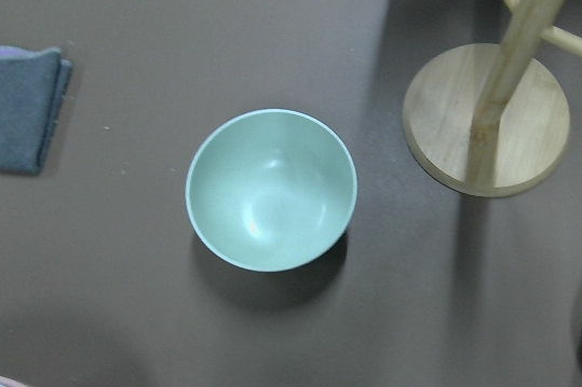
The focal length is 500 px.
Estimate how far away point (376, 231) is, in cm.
43.4
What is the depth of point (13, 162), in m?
0.454
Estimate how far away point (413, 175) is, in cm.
44.7
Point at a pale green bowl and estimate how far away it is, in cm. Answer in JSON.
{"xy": [270, 184], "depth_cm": 44.0}
